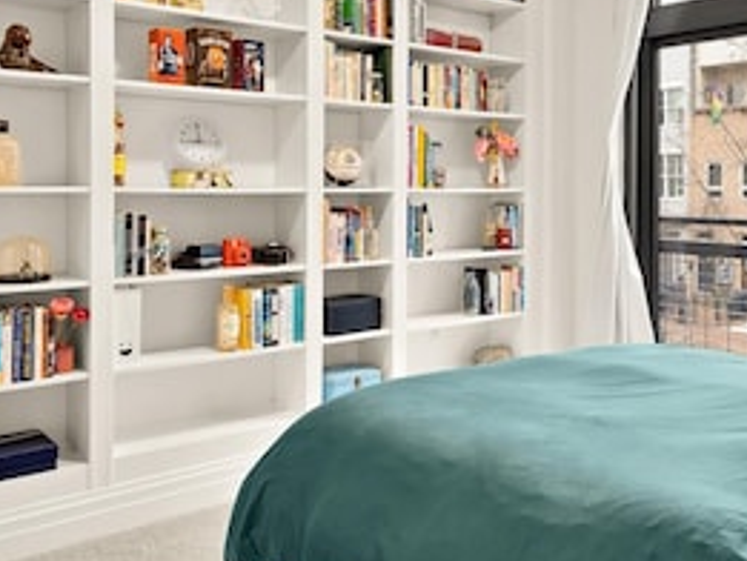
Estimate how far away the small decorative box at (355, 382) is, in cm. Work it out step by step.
Opposite edges: (321, 389), (379, 368)
Physical size: about 27.1 cm
Size in pixels = sqrt((379 - 321)^2 + (389 - 368)^2) = 62 px
Focal length: about 920 px
Distance = focal length * physical size / size in pixels = 920 * 27.1 / 62 = 402.1 cm
